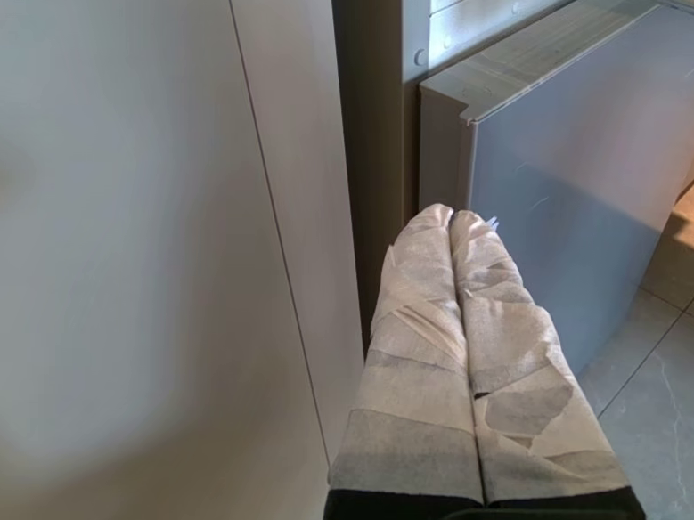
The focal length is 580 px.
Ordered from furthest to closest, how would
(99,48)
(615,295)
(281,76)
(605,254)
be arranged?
(615,295) > (605,254) > (281,76) > (99,48)

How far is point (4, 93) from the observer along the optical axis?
253 millimetres

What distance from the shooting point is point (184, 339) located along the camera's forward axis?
405mm

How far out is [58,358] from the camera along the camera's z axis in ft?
1.125

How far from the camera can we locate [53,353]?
1.108 ft

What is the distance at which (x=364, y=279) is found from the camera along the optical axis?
0.568 m

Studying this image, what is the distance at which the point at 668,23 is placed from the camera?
1.622ft

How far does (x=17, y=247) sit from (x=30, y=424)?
0.122 m

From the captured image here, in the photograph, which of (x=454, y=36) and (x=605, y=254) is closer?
(x=454, y=36)

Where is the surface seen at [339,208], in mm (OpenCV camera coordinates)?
(-7, -39, 447)

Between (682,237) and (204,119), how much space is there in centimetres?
131.0

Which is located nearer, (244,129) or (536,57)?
(244,129)

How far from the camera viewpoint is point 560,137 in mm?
456

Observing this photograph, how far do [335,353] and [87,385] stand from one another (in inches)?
9.33

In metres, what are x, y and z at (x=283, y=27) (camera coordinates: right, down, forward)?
(-0.036, -0.129, 0.327)

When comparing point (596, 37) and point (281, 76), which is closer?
point (281, 76)

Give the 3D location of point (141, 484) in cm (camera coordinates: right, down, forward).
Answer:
(-15.7, 17.1, 45.4)

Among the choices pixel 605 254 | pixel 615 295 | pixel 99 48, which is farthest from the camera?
pixel 615 295

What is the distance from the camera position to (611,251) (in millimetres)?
753

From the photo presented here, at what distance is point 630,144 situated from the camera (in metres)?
0.587

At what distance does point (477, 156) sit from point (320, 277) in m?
0.166

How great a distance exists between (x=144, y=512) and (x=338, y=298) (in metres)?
0.230

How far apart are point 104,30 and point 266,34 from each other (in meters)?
0.086
